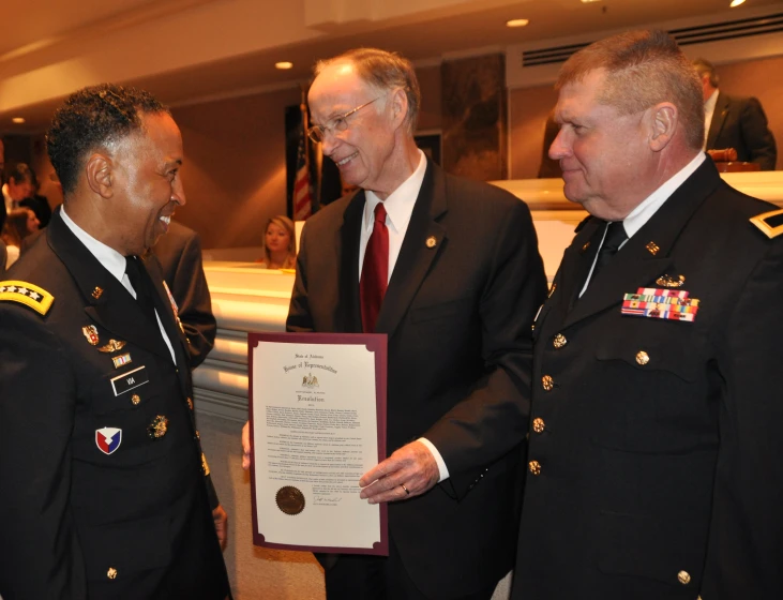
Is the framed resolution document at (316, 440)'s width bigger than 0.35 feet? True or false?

True.

